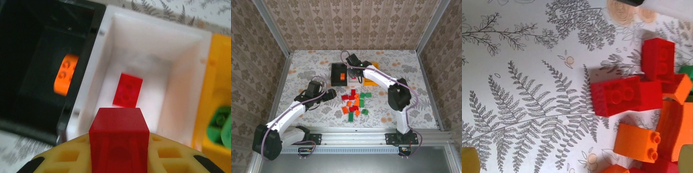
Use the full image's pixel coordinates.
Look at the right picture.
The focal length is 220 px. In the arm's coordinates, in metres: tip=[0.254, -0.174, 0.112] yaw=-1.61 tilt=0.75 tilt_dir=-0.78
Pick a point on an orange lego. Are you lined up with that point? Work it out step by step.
Orange lego: at (637, 143)
Going straight down, the gripper lands at: (514, 126)
Error right in the image ≈ 0.117 m
Error up in the image ≈ -0.024 m
Image right, in the arm's axes = (cos(yaw), sin(yaw)) = (cos(-1.61), sin(-1.61)) = (-0.039, -0.999)
Image up, in the arm's axes = (-sin(yaw), cos(yaw)) = (0.999, -0.039)
Move = error right * image right + error up * image up = 0.117 * (-0.039, -0.999) + (-0.024) * (0.999, -0.039) = (-0.029, -0.116) m
Target = tip + move = (0.254, -0.174) + (-0.029, -0.116) = (0.225, -0.290) m
Length of the move = sqrt((-0.029)^2 + (-0.116)^2) = 0.120 m
Lined up (within 0.02 m)? 0.120 >= 0.02, so no
